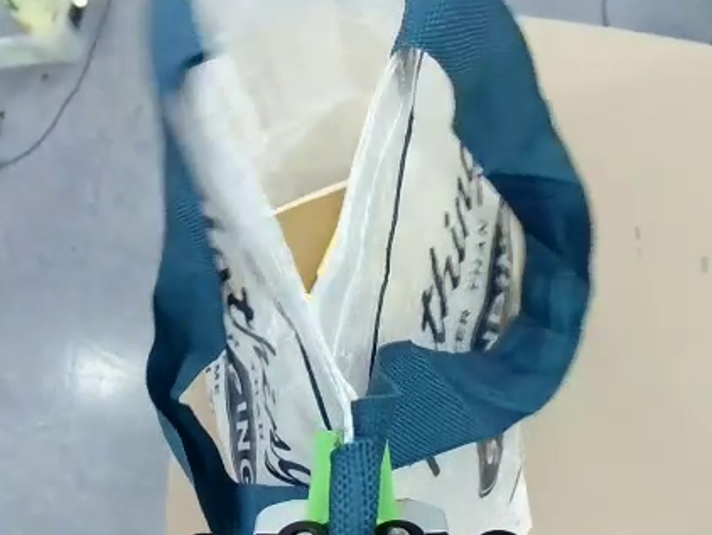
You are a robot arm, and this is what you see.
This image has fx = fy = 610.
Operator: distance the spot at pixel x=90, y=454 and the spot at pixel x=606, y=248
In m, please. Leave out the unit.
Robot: 1.22
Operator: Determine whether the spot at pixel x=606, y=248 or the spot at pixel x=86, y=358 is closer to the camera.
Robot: spot at pixel x=606, y=248
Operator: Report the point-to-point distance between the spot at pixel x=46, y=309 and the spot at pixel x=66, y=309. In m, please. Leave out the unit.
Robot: 0.06
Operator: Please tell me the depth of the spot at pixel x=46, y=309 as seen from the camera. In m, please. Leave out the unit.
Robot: 1.32
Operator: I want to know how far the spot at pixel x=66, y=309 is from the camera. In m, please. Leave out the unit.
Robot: 1.31
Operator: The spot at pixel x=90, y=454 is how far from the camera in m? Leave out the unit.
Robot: 1.25
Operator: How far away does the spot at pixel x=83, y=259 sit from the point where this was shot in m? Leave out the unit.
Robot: 1.33
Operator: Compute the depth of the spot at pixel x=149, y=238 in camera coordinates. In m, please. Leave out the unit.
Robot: 1.33
